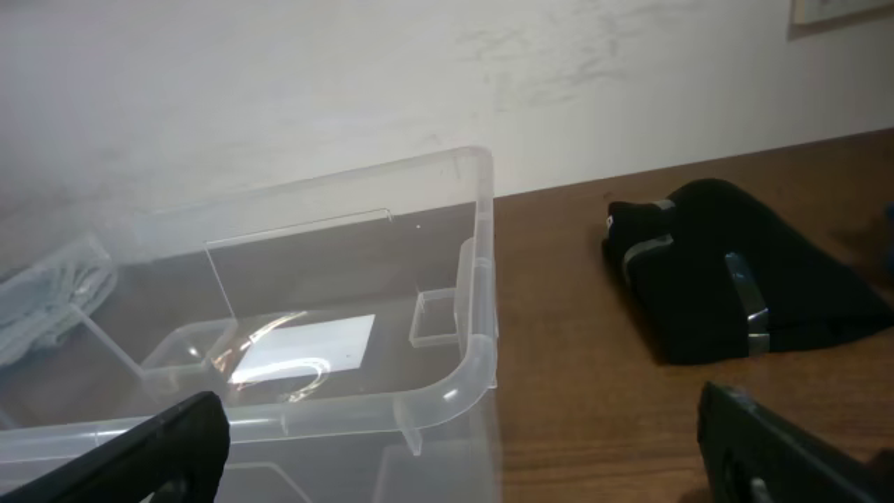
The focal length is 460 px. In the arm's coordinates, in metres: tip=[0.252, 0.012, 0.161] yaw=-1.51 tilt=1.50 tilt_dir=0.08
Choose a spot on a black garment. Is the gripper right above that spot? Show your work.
Black garment: pixel (827, 309)
Spot straight below the gripper: below the image
Offset right in the image ≈ 0.216 m
Offset up in the image ≈ 0.167 m
Image right, in the arm's axes = (cos(yaw), sin(yaw)) = (cos(-1.51), sin(-1.51)) = (0.061, -0.998)
Image up, in the arm's axes = (-sin(yaw), cos(yaw)) = (0.998, 0.061)
Move = offset right × image right + offset up × image up = 0.216 × (0.061, -0.998) + 0.167 × (0.998, 0.061) = (0.180, -0.205) m
New position = tip + move = (0.252, 0.012) + (0.180, -0.205) = (0.432, -0.193) m
Length of the move = √(0.180² + (-0.205)²) = 0.273 m
Lined up (within 0.02 m)? 0.273 ≥ 0.02, so no
